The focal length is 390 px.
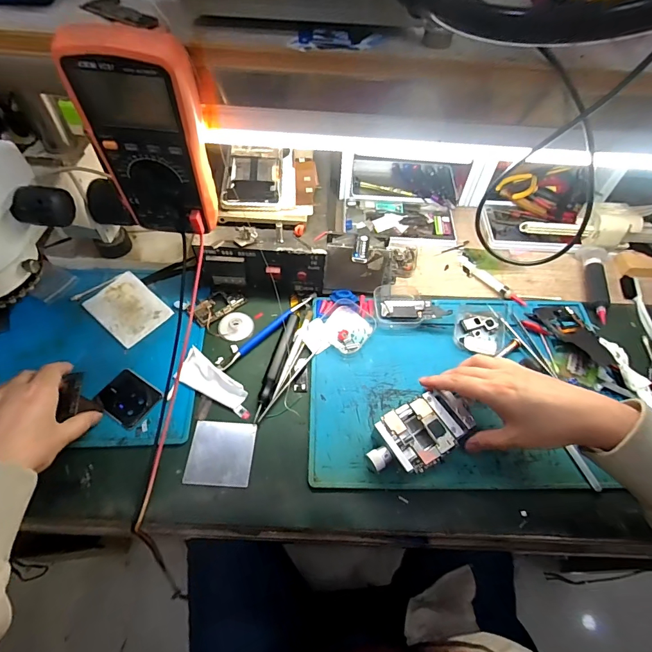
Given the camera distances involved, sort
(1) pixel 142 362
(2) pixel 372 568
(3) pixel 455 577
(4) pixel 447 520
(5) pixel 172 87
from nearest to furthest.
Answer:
(5) pixel 172 87, (4) pixel 447 520, (1) pixel 142 362, (3) pixel 455 577, (2) pixel 372 568

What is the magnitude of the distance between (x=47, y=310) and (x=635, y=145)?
3.414 feet

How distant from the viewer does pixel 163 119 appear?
303 mm

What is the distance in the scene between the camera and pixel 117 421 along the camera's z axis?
0.432 meters

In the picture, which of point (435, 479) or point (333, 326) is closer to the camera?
point (435, 479)

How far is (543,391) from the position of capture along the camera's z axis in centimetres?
36.1

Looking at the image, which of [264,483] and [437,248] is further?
[437,248]

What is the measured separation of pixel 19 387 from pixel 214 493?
0.689 feet

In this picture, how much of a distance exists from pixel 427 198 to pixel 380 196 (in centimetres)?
7.8

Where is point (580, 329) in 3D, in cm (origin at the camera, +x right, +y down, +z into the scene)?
(32.9, 0.5, 50.5)

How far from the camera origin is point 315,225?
1.660ft

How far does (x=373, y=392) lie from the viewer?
465 mm

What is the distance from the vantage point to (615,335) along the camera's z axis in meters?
0.516

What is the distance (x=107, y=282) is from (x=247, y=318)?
0.202 m

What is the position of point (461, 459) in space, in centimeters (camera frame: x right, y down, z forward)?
(14.6, 14.3, 42.1)

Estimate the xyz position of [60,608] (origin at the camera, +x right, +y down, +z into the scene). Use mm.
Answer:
(-631, 672, 929)

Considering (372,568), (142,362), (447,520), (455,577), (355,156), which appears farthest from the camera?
(372,568)

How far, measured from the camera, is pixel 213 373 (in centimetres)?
46.4

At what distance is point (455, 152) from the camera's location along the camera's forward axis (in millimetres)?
600

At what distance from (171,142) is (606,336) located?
56.1 centimetres

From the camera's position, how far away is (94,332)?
1.636ft

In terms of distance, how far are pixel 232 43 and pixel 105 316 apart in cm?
35.9

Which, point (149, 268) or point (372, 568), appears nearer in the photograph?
point (149, 268)
